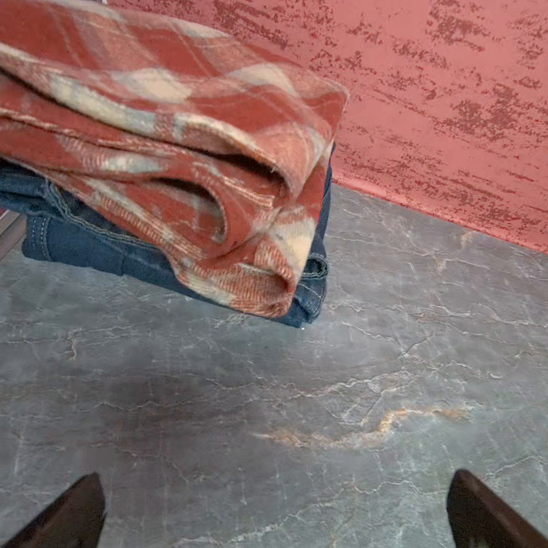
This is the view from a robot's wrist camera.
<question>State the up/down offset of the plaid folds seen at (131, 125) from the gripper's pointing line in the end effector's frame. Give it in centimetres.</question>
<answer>up 8.0</answer>
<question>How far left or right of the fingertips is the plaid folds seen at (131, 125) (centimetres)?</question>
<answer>left 6.2</answer>
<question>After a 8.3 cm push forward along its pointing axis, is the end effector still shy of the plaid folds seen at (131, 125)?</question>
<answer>yes</answer>
